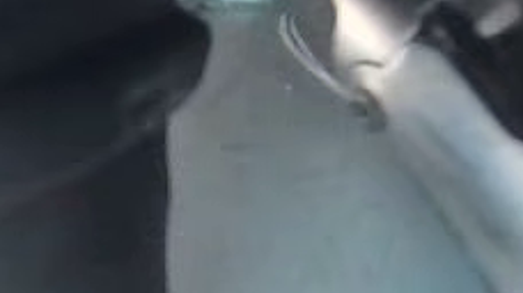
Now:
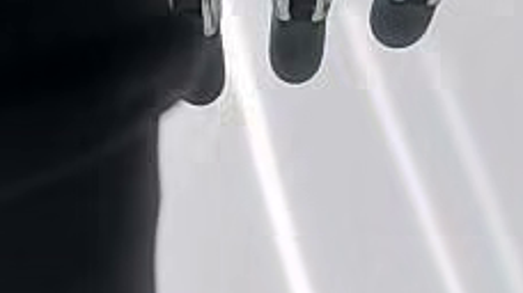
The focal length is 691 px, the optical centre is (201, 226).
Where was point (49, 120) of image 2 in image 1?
on the gripper
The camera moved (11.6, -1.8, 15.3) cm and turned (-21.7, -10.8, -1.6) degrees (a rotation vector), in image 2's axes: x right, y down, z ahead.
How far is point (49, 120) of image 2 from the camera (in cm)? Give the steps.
Same point in image 1: it moves with the camera, so can't triangulate
Estimated depth ≈ 5.6 cm
